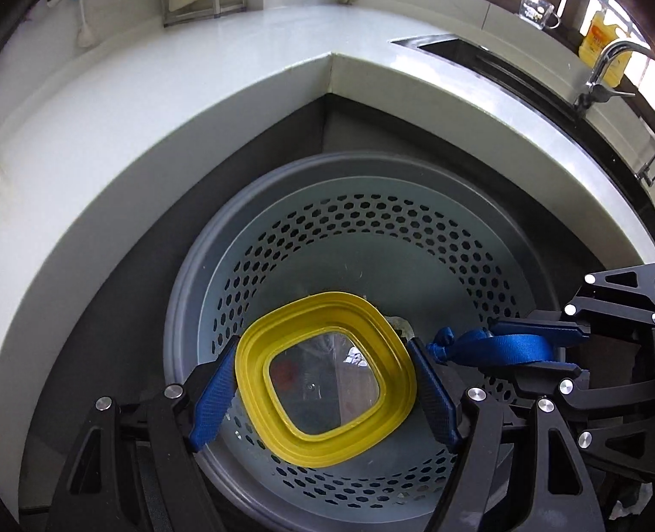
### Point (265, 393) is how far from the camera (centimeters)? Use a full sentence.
The range from the camera to point (265, 393) is 9.8 cm.

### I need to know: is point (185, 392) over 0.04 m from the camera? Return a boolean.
true

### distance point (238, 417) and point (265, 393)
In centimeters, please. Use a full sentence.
The estimated distance from point (265, 393) to point (238, 417) is 7.3 cm.

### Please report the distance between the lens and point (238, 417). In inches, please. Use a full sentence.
From the viewpoint of this photo, point (238, 417) is 5.7 in away.

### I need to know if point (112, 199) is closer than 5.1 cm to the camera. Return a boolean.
false

